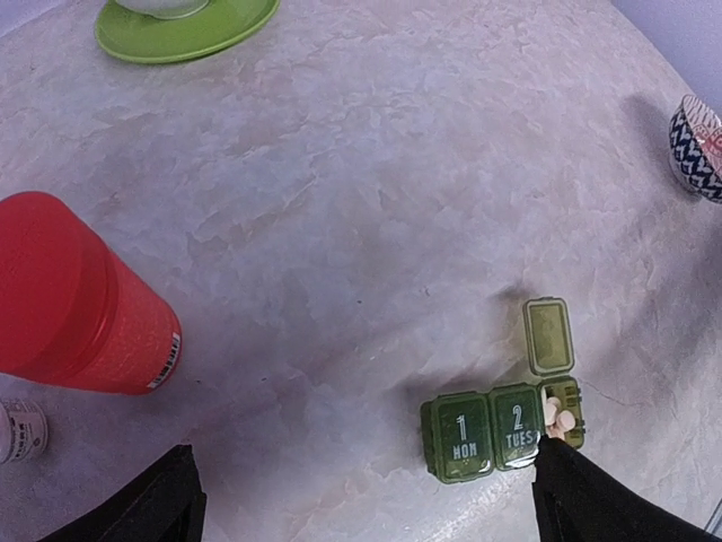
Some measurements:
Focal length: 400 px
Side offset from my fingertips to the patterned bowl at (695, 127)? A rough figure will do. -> right: 29 centimeters
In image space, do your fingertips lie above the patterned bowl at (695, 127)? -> no
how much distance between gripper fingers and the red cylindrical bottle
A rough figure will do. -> roughly 8 centimeters
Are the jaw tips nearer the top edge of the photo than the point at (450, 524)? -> yes
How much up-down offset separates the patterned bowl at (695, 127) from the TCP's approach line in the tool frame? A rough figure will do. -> up: 9 centimeters
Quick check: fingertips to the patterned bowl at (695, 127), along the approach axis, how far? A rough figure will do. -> roughly 21 centimeters
